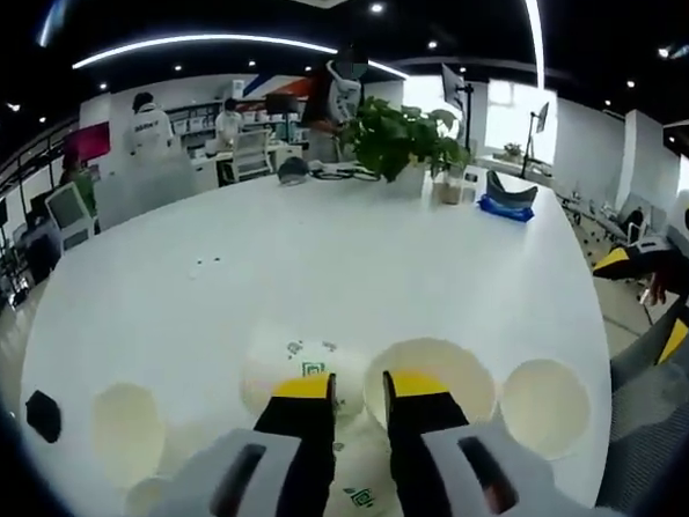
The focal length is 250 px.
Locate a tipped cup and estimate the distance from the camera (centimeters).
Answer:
(300,368), 14.5 centimeters

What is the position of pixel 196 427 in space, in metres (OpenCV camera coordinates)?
(-0.131, 0.146, 0.145)

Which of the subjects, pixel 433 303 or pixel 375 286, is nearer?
pixel 433 303

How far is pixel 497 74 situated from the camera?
3311 mm

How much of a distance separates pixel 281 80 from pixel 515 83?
524.3cm

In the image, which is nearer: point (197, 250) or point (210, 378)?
point (210, 378)

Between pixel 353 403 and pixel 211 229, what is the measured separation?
1.700ft

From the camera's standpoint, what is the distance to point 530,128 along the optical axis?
76.25 inches

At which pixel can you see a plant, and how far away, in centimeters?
(401,154), 61.8 centimeters

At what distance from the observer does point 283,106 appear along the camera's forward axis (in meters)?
3.343

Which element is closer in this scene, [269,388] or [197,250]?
[269,388]

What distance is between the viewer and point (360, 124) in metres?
0.614

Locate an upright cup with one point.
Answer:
[545,406]

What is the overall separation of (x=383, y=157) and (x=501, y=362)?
58.5cm

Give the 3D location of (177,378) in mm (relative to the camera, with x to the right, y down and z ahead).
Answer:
(-173, 123, 186)

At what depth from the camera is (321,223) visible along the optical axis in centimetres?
52.0

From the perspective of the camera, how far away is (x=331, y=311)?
28.6cm

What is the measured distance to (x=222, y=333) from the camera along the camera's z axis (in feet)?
0.815

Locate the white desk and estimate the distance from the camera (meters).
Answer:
(329, 270), 0.365 meters

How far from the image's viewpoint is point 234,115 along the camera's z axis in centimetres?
317.6

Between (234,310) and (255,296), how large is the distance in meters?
0.036
